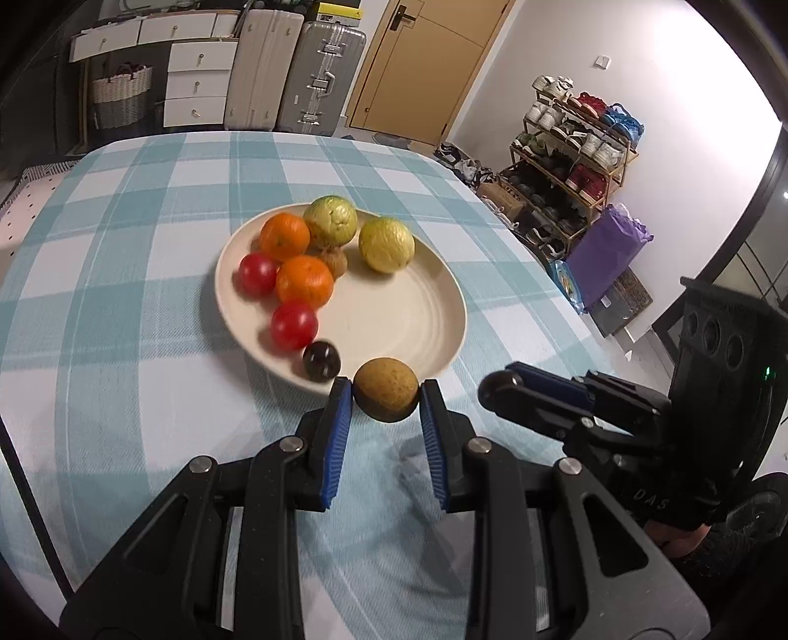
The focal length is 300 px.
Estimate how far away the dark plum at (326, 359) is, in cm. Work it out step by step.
Real size ≈ 2.4 cm
Edge pixels: (304, 367), (339, 355)
Size in the image = √((339 - 304)² + (367 - 355)²) = 37 px
Distance from the camera = focal length × real size / size in the image = 300 × 2.4 / 37 = 19.5 cm
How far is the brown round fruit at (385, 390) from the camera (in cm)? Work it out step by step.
Real size ≈ 2.7 cm
Edge pixels: (381, 421), (390, 357)
Size in the image = √((390 - 381)² + (421 - 357)²) = 65 px
Distance from the camera = focal length × real size / size in the image = 300 × 2.7 / 65 = 12.5 cm
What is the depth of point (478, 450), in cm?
7.2
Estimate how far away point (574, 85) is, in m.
1.36
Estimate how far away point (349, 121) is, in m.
2.01
